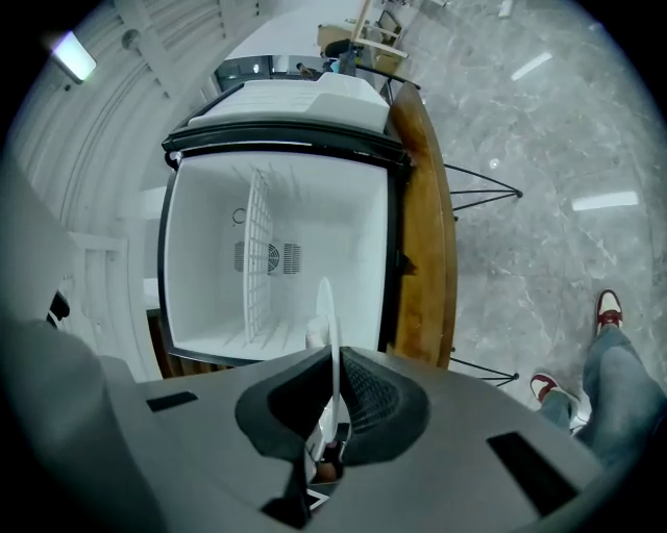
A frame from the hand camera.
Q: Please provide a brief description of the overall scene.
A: A gripper is positioned over a white-lined, box-shaped container with a black rim, which rests on a brown wooden surface with thin black metal legs. The surrounding room has a shiny grey marbled floor, and a person's legs are visible at the right. Assorted items appear in the background at the top.
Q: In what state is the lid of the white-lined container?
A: The lid is open.
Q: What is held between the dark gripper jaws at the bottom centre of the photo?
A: A thin white plate-like object
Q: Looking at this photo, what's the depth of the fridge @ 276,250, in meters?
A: 0.423 meters.
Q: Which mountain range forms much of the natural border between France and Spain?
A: The Pyrenees
